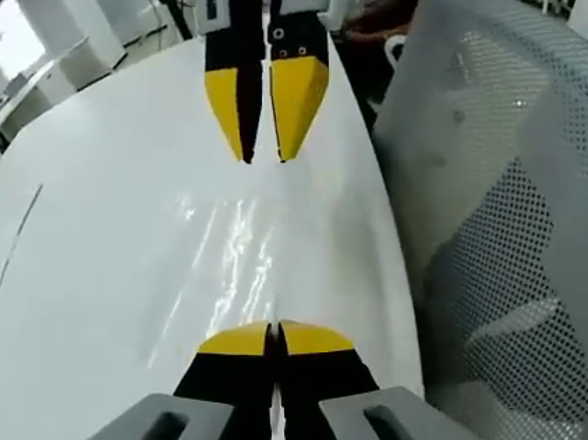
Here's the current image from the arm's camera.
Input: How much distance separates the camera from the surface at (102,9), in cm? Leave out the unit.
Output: 298.3
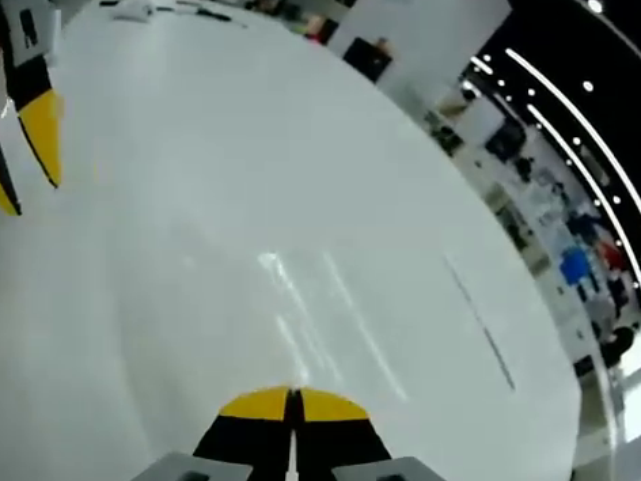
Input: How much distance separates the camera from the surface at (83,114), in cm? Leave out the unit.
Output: 21.7
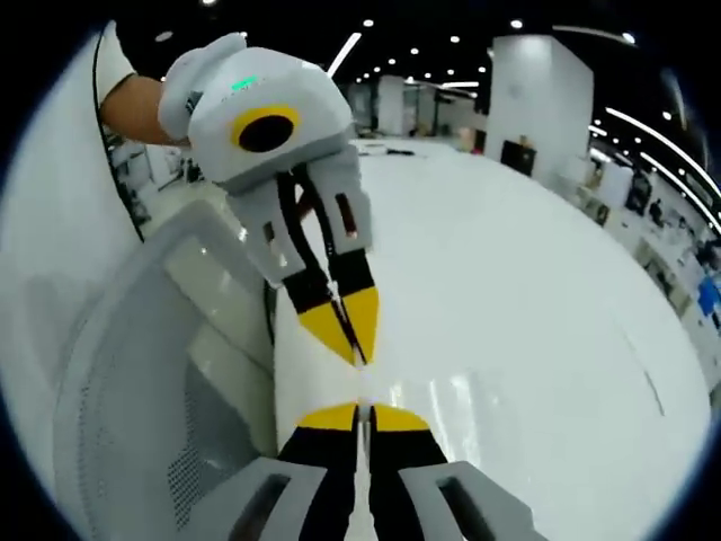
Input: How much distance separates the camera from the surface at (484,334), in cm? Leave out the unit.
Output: 29.0
